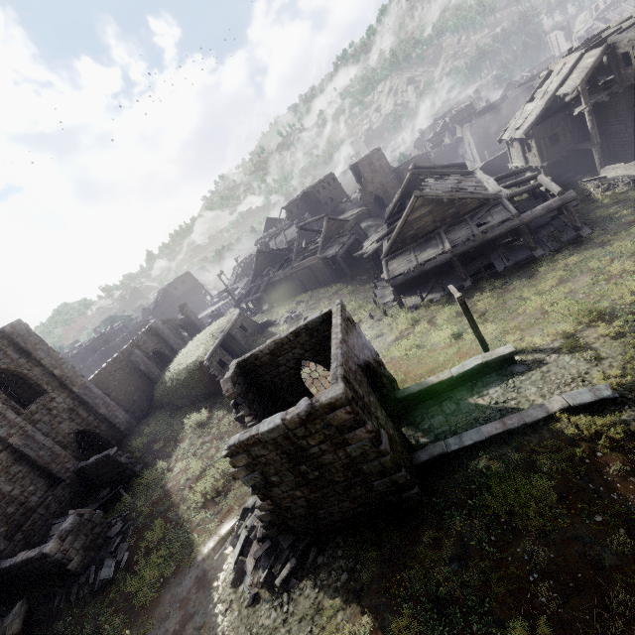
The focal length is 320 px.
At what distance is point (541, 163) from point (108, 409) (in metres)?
40.1

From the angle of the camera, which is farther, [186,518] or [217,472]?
[217,472]

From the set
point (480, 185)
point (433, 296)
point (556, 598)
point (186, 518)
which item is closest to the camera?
point (556, 598)

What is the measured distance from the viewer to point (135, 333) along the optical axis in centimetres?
4447

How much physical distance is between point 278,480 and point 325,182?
64653 millimetres

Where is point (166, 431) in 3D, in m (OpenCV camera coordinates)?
(-10.72, 8.05, 22.50)

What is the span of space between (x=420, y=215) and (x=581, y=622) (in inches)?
827

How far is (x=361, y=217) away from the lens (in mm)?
53875

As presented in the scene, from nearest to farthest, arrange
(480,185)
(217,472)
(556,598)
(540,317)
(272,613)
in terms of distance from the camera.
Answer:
(556,598) → (272,613) → (540,317) → (217,472) → (480,185)

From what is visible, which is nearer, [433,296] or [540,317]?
[540,317]

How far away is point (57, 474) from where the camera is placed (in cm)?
1916

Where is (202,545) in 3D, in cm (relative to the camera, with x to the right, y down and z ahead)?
(-481, 956, 1334)

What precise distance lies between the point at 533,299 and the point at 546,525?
34.7 feet

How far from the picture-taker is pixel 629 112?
22.8 metres

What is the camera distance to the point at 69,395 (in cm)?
2219

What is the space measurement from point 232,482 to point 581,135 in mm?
35948

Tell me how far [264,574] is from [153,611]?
5.24 m

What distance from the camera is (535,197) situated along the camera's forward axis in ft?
79.5

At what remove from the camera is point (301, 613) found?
29.9 feet

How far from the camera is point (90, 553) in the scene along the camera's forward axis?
14.4 meters

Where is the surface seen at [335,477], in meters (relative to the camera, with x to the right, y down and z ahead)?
(0.55, 4.79, 9.49)

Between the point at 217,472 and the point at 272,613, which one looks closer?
the point at 272,613

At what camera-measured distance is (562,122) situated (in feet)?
83.8
